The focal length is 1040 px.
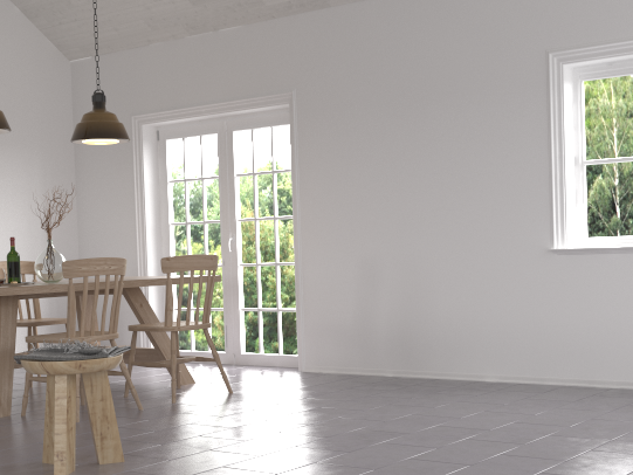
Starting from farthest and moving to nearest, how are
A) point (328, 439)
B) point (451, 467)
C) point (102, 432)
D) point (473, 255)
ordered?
point (473, 255), point (328, 439), point (102, 432), point (451, 467)

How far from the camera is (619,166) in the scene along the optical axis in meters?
6.47

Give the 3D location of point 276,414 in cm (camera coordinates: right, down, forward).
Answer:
(-22, 98, 569)

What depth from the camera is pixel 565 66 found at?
21.4 ft

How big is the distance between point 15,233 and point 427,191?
3.66 metres

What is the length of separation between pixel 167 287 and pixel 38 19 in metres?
3.55

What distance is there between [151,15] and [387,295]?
299 centimetres

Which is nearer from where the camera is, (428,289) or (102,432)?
(102,432)

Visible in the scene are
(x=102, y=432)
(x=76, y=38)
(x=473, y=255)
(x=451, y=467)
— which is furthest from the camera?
(x=76, y=38)

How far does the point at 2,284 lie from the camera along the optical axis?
6374 mm

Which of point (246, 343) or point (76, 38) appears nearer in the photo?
point (246, 343)

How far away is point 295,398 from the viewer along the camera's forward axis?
6313mm

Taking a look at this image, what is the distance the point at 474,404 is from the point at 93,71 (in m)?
4.90

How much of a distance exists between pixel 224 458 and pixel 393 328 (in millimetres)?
2881

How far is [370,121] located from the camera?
7.33 metres

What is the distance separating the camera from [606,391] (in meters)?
6.15

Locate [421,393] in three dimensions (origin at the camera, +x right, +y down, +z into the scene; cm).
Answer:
(65, 96, 632)

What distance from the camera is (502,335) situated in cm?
672

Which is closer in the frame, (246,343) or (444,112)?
(444,112)

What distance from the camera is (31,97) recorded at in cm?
887

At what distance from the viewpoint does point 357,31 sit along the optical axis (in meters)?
7.39

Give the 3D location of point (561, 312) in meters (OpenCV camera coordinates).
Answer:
(1.53, 0.47, 6.48)

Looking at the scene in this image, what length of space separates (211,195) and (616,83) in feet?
11.4
